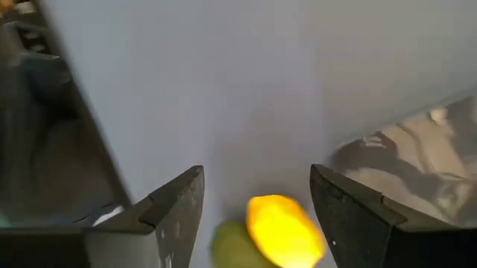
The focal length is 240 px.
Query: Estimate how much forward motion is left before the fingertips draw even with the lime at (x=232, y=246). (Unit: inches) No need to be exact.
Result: Along the gripper's pointing direction, the lime at (x=232, y=246) lies ahead of the fingertips by 3 in.
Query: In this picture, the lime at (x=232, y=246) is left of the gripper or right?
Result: Measured against the claw, the lime at (x=232, y=246) lies left.
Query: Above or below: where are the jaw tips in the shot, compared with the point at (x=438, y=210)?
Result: In the shot, the jaw tips are above the point at (x=438, y=210).
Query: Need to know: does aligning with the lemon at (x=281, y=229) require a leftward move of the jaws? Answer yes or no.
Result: no
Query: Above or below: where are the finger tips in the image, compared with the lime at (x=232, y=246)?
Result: The finger tips appear above the lime at (x=232, y=246) in the image.
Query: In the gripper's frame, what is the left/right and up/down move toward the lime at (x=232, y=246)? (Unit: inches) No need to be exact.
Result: The sideways and vertical offset from the gripper's axis to the lime at (x=232, y=246) is 1 in to the left and 5 in down.
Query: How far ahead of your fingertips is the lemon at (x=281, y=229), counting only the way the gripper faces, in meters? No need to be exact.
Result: Measured along the approach axis, the fingertips are short of the lemon at (x=281, y=229) by 0.07 m.
